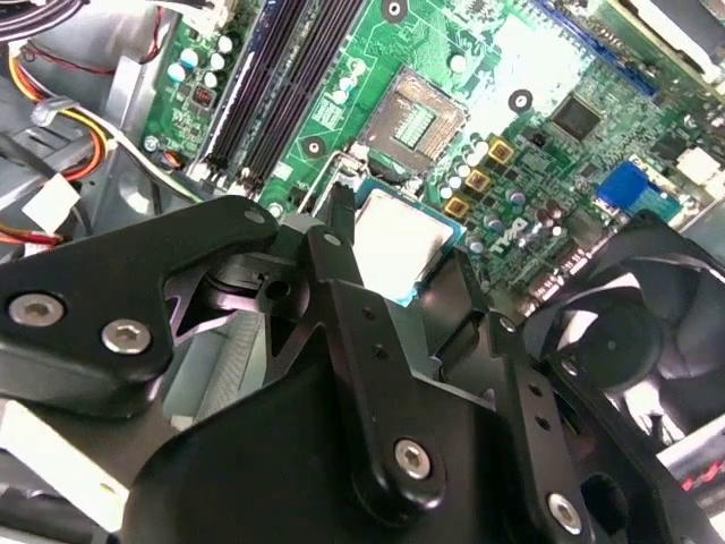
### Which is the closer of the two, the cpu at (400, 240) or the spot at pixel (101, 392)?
the spot at pixel (101, 392)

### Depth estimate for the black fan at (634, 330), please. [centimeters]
around 17.4 cm

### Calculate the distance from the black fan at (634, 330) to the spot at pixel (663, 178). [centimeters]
around 10.7 cm

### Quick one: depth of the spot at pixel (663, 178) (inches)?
around 9.2 in

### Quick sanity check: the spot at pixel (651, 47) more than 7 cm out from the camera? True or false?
true

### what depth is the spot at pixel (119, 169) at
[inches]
around 10.0 in

